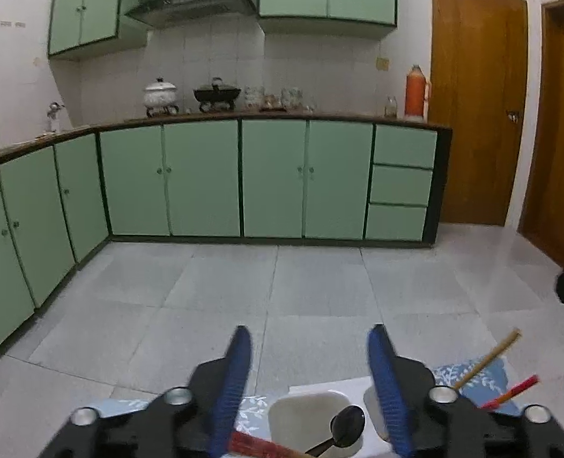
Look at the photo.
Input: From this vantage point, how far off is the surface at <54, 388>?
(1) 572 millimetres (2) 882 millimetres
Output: (2)
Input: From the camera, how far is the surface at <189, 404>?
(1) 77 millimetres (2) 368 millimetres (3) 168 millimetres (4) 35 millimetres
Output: (1)
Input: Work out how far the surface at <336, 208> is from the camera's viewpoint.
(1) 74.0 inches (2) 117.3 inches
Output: (1)
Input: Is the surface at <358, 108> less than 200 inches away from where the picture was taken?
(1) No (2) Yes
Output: (2)
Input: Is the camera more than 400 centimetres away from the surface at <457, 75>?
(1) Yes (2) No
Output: (2)
